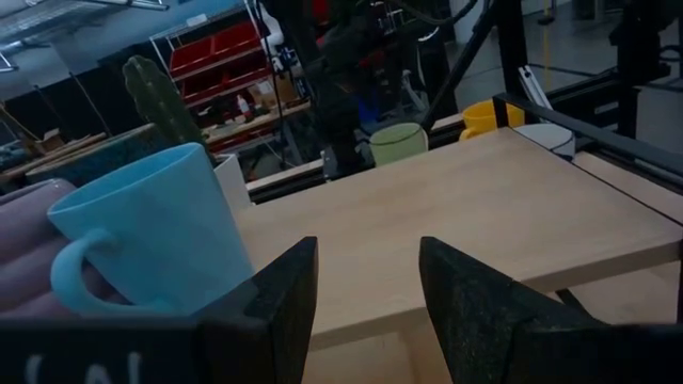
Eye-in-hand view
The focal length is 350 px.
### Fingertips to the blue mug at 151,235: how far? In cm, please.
12.1

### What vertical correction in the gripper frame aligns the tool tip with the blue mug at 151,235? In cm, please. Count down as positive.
2.1

